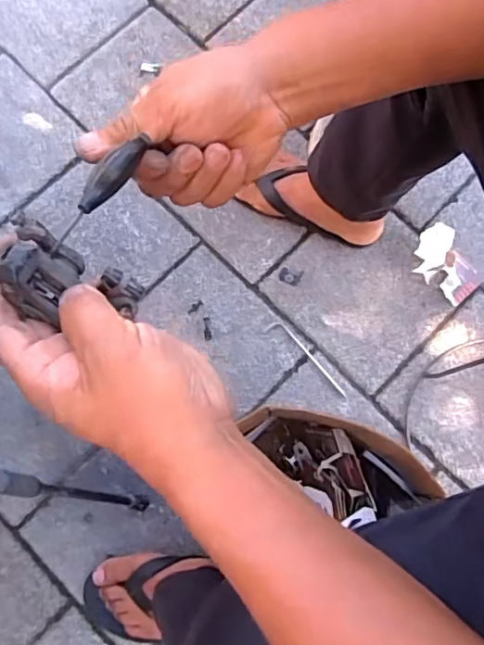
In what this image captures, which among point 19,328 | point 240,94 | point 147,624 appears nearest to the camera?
point 19,328

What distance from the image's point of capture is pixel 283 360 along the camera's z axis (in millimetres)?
880

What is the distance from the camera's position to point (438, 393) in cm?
86.4

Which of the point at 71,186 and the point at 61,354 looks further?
the point at 71,186

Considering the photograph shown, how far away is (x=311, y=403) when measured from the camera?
0.865m

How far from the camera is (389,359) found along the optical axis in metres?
0.881

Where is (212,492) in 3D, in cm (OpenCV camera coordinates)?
(-1.4, 8.4, 28.5)

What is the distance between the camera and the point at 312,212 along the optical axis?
873 millimetres

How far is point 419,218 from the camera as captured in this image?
936 mm

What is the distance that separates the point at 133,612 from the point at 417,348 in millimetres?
549

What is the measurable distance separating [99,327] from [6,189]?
759 millimetres

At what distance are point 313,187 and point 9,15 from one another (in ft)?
2.120

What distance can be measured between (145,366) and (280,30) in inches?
9.74

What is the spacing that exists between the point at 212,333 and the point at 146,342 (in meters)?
0.601

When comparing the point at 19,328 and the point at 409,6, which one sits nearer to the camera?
the point at 19,328

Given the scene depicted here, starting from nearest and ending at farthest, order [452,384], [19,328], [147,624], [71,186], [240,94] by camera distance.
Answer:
1. [19,328]
2. [240,94]
3. [147,624]
4. [452,384]
5. [71,186]

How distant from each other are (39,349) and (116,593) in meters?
0.582

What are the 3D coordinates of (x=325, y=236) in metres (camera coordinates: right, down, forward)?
(0.134, -0.137, 0.924)

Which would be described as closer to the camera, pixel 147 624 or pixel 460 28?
pixel 460 28

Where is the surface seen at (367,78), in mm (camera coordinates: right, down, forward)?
(87, -169, 398)

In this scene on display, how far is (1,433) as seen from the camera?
0.833 metres

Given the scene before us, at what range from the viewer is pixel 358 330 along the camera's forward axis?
0.891 meters

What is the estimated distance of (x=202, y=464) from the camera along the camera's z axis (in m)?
0.290
